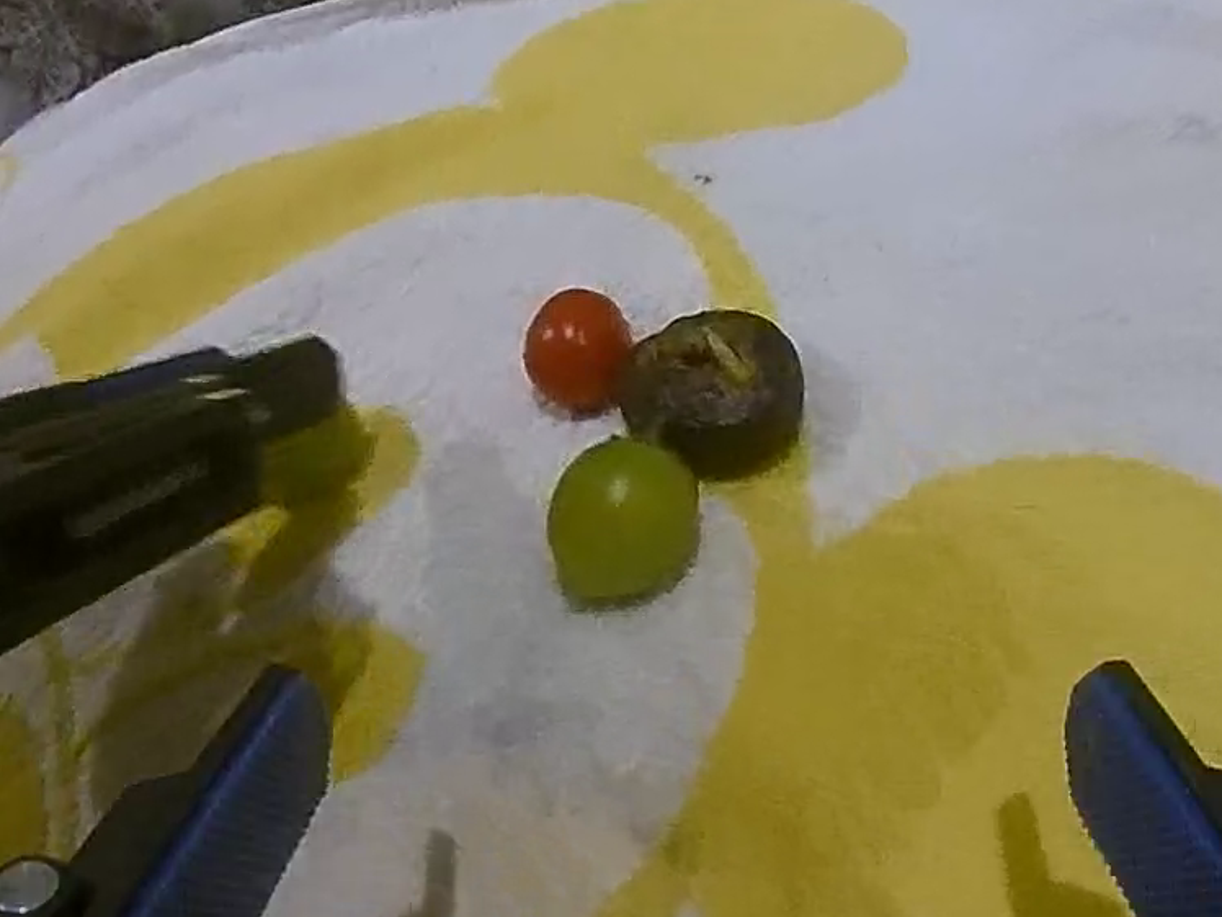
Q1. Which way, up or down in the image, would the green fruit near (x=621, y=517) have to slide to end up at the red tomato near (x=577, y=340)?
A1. up

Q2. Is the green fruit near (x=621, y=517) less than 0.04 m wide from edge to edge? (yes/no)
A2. yes

